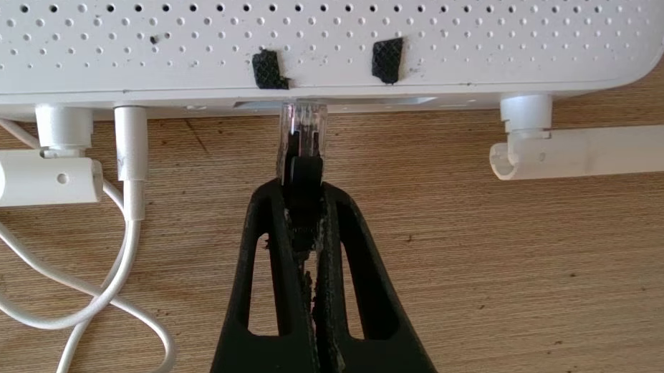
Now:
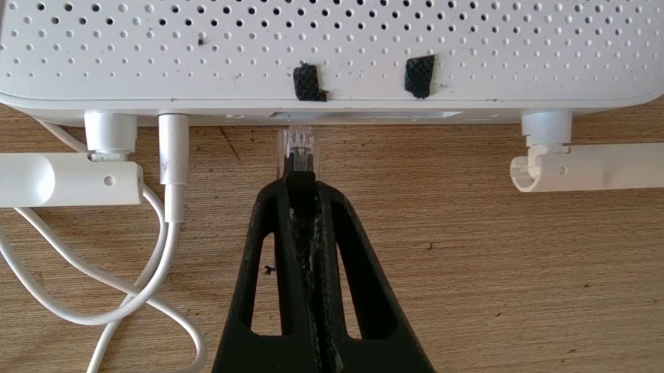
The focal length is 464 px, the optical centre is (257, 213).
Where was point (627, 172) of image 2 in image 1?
[610, 157]
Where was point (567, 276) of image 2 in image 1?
[552, 266]
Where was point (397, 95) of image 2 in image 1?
[364, 81]
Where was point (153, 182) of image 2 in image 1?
[114, 178]
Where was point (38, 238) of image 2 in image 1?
out of view
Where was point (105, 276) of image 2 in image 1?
[66, 278]
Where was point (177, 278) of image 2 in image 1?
[145, 277]
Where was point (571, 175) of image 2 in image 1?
[552, 161]
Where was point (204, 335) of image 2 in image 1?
[175, 335]
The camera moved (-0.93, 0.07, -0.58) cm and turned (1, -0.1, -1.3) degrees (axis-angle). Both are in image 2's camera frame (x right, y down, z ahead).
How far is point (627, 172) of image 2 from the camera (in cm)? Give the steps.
Match in image 1: (610, 157)
Lens distortion: too large to triangulate
Depth by eye ≈ 14.7 cm
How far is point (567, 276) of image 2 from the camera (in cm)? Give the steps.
Match in image 1: (552, 266)
Lens distortion: small
Corrected for the turn = (552, 266) rotated by (-1, 0.1, 1.3) degrees = (552, 281)
Parallax in x = 552 − 567 = -15 px
Pixels from centre = 552 − 257 = 295 px
Depth = (focal length × move right − pixels from centre × move ahead) ÷ parallax = (464 × (-0.93) − 295 × (-0.58)) ÷ (-15) = (-431.52 − (-171.1)) ÷ (-15) = -260.42 ÷ (-15) = 17.4 cm
